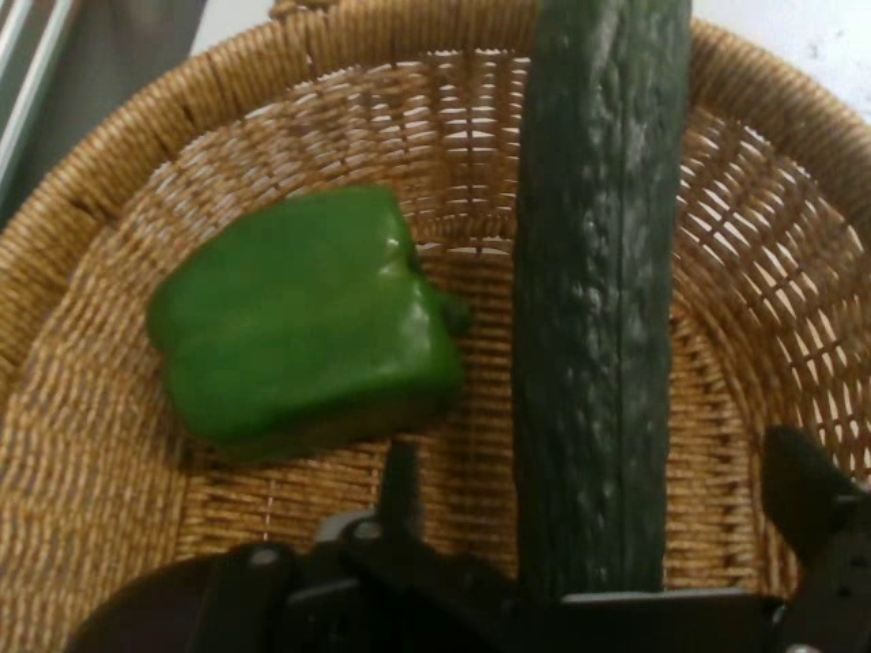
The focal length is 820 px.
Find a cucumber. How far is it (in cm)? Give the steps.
Position in the image: (600, 299)
Edge pixels: (515, 293), (671, 301)
Size in pixels = sqrt((671 - 515)^2 + (301 - 293)^2) = 156 px
Actual size: about 3.6 cm
Depth = focal length * actual size / size in pixels = 820 * 3.6 / 156 = 18.9 cm
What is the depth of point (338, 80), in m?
0.263
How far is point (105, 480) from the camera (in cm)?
24.9
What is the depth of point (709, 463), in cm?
25.2
